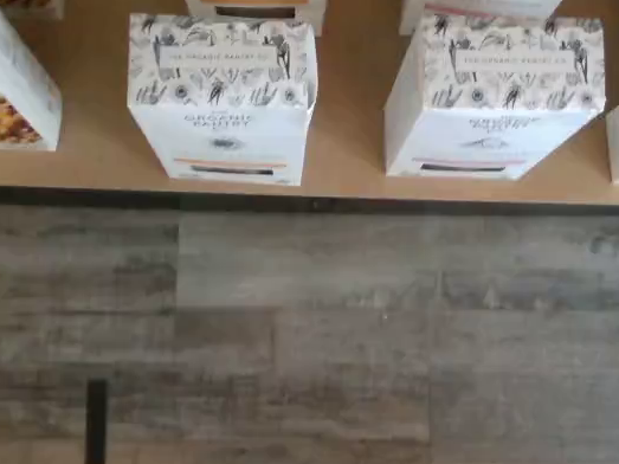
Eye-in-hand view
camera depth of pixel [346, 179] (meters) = 0.655
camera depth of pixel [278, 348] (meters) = 0.690
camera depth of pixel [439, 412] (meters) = 0.682
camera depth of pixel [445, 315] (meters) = 0.702
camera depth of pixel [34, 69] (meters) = 0.580
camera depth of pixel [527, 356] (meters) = 0.696
